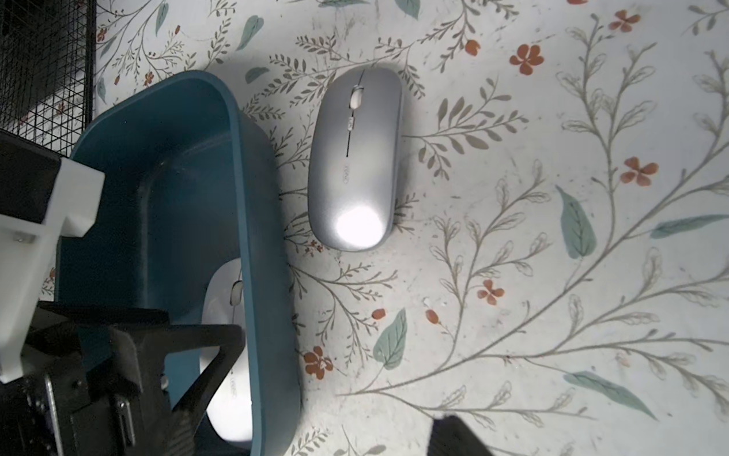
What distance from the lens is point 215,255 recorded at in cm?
28.4

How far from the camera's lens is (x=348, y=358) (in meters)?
0.242

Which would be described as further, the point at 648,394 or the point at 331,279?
the point at 331,279

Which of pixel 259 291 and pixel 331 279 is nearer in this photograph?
pixel 259 291

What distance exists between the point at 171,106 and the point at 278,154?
0.271 ft

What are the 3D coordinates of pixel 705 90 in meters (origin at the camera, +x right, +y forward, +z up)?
(0.159, 0.205, 0.061)

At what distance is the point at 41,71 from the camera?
0.412 metres

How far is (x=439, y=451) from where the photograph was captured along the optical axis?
0.320ft

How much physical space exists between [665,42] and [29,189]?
0.304m

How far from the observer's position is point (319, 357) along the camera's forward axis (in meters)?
0.248

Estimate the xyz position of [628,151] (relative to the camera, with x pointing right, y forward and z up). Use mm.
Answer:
(129, 211, 36)

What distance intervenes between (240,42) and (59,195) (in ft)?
0.695

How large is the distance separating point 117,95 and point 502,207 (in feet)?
1.204

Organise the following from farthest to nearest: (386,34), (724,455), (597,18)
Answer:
1. (386,34)
2. (597,18)
3. (724,455)

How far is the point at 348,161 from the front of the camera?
23.2 centimetres

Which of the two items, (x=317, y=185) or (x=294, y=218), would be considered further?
(x=294, y=218)

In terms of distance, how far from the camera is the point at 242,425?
0.746 feet

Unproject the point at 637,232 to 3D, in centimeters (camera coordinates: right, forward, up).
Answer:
(12.8, 20.5, -0.1)

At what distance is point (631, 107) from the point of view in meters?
0.214

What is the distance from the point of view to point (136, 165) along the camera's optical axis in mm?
301

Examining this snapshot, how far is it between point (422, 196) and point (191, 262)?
0.183 metres

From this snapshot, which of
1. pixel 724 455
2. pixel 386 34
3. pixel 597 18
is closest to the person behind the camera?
pixel 724 455

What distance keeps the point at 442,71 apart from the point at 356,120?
6.3cm
